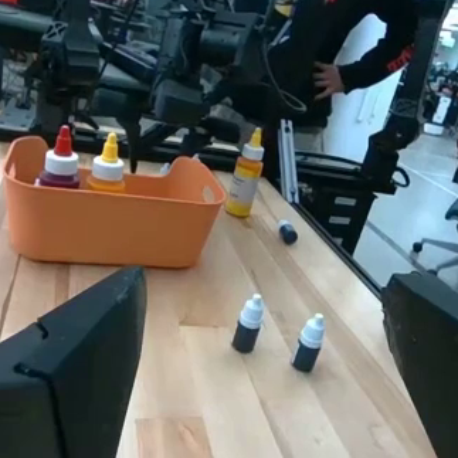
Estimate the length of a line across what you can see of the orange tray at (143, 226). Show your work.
Actual size ~ 19.0 cm
Edge pixels: (4, 193), (213, 223)
Apparent size = sqrt((213 - 4)**2 + (223 - 193)**2) = 211 px
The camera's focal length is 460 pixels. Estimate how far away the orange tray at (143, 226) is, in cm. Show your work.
Distance = focal length * actual size / apparent size = 460 * 19.0 / 211 = 41.4 cm
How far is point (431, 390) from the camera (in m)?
0.086
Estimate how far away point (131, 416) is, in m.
0.308
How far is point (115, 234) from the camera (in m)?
0.431
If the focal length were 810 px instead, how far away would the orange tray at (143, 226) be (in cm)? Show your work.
Distance = focal length * actual size / apparent size = 810 * 19.0 / 211 = 72.9 cm
